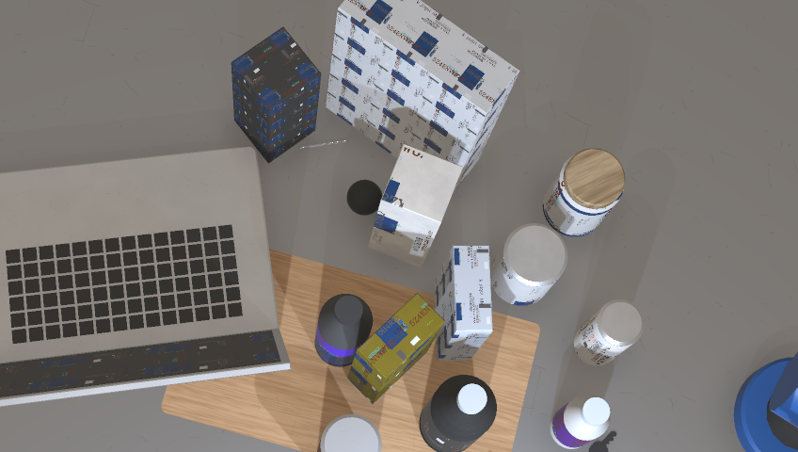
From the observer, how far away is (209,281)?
1.686m

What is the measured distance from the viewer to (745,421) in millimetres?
1677

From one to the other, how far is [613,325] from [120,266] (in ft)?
1.875

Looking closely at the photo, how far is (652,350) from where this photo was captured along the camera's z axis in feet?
5.662

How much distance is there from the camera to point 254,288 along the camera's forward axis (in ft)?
5.542

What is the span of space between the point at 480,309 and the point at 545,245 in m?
0.141

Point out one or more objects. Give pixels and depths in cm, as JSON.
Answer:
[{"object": "can", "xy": [528, 264], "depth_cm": 162.6}, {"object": "box", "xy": [416, 80], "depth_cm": 151.5}]

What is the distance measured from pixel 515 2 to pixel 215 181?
1.468 feet

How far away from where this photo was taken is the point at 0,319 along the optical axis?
1.652 meters

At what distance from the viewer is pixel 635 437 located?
66.76 inches

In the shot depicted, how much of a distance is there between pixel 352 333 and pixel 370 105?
0.923 feet

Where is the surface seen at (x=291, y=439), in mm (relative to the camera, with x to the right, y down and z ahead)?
(-124, 245, 1658)

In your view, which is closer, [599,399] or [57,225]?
[599,399]

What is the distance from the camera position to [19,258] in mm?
1672

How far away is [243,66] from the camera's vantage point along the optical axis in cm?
157.4

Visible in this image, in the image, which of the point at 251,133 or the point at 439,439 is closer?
the point at 439,439

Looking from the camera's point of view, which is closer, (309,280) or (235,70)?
(235,70)

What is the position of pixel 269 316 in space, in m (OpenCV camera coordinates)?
(-0.151, 0.106, 1.682)
